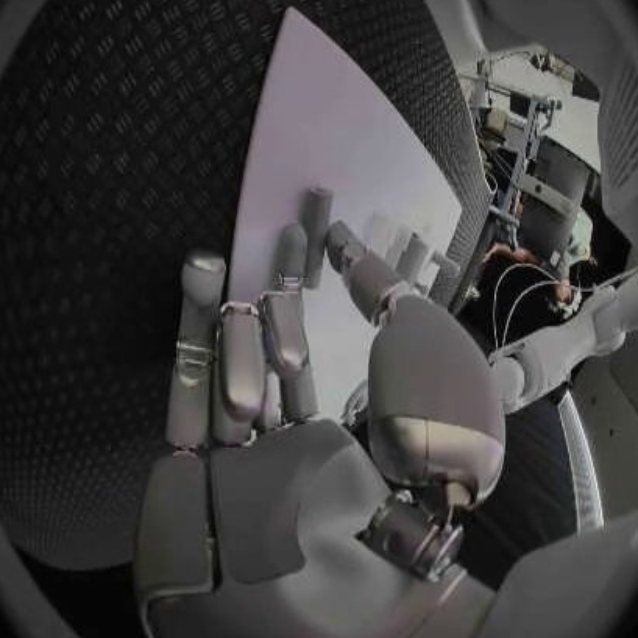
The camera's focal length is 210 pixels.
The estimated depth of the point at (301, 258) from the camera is 11.8 centimeters.
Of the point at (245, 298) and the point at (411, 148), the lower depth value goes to the point at (245, 298).
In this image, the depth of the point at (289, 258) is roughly 11.5 centimeters.
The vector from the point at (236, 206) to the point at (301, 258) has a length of 4.3 centimeters.
